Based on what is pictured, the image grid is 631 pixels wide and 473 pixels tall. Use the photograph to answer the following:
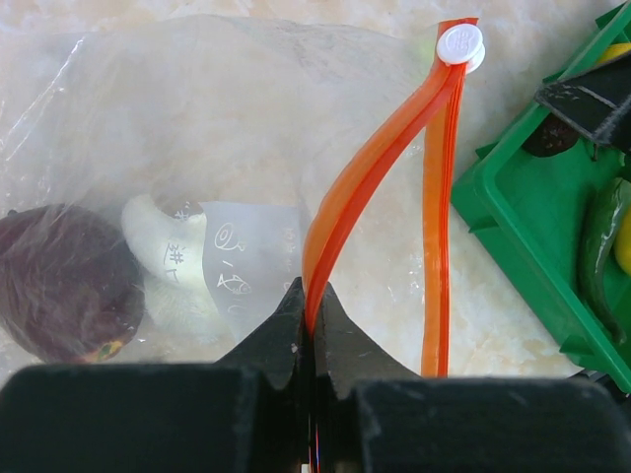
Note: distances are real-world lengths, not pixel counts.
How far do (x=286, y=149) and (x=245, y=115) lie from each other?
0.039 meters

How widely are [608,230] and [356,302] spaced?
269 mm

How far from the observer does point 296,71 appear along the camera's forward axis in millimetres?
337

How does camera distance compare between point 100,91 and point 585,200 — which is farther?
point 585,200

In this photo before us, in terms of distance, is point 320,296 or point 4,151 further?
point 4,151

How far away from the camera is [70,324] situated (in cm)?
23.9

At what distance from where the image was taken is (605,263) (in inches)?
17.13

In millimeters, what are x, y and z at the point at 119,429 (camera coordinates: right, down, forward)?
(-14, 14, 31)

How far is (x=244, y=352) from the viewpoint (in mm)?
84

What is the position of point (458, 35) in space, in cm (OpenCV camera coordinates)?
(5.0, -6.9, 14.7)

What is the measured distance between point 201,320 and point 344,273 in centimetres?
11.6

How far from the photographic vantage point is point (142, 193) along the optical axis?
285 mm

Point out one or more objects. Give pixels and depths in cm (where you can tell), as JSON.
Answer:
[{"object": "white slider", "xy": [460, 44], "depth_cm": 14.5}, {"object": "clear zip-top bag", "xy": [182, 118]}, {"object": "white garlic bulb", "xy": [168, 261]}, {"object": "orange zipper", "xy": [380, 148]}]

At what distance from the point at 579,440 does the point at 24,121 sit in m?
0.320

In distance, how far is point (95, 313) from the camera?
0.244 m

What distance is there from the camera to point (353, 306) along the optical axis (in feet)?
1.097

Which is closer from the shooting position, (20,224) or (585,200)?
(20,224)

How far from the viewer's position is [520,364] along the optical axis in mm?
390
